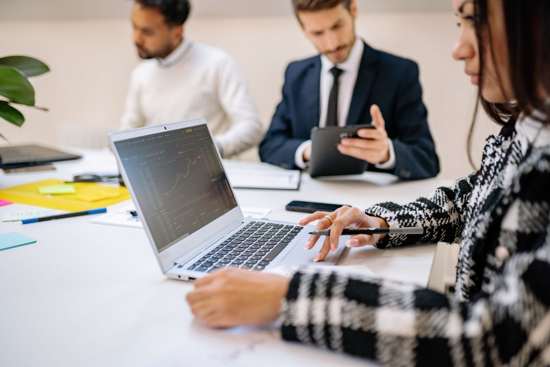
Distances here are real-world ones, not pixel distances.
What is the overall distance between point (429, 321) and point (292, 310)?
0.49 feet

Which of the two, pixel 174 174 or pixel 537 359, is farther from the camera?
pixel 174 174

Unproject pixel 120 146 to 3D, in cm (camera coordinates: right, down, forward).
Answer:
(-25, -6, 66)

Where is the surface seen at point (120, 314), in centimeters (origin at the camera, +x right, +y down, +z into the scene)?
(-21, 18, 56)

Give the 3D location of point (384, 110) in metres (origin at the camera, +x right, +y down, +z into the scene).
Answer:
(0.47, -0.31, 1.76)

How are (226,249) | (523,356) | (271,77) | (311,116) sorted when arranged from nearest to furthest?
1. (523,356)
2. (226,249)
3. (311,116)
4. (271,77)

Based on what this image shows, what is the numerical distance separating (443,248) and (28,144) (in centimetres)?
181

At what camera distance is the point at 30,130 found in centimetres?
334

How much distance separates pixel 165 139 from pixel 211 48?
6.01ft

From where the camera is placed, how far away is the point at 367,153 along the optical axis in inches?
51.3

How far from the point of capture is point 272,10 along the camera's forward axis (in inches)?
101

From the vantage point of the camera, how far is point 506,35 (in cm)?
47

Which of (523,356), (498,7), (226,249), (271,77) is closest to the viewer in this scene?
(523,356)

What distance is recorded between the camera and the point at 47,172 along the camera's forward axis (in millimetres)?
1486

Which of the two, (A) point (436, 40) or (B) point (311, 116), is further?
(A) point (436, 40)

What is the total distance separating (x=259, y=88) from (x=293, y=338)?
96.1 inches

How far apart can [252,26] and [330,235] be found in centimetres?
223

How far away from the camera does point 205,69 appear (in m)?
2.35

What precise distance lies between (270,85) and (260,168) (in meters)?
1.30

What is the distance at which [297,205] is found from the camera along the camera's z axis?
1052 millimetres

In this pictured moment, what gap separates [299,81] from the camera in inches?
75.2

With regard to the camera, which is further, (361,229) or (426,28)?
(426,28)

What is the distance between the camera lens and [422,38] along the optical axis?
2.30 meters
